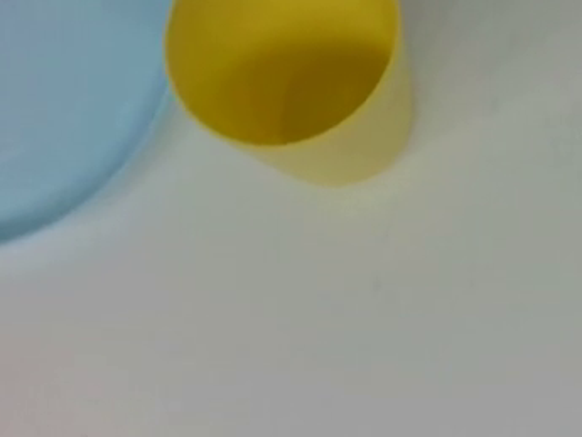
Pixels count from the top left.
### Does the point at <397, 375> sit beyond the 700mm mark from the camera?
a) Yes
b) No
b

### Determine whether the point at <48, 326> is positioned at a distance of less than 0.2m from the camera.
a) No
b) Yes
a

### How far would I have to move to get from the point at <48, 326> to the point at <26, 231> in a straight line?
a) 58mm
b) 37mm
b

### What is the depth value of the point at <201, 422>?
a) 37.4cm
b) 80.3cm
a

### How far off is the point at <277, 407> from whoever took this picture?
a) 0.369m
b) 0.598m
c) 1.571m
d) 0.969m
a

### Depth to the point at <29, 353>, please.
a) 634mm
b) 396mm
b

